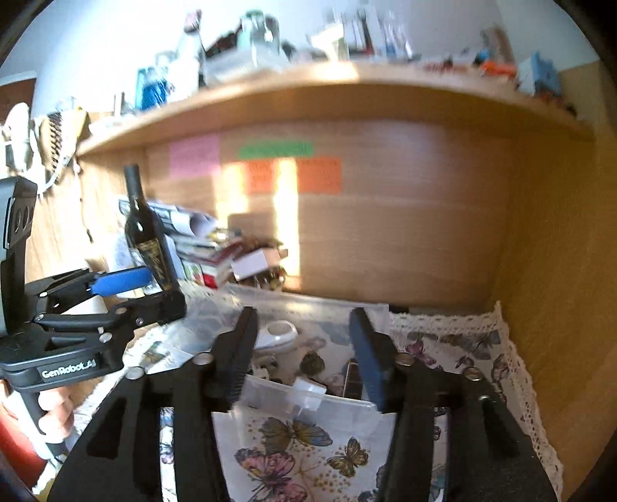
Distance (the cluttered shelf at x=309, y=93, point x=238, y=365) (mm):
220
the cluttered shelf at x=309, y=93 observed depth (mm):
183
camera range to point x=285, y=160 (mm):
390
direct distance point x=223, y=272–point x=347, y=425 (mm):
320
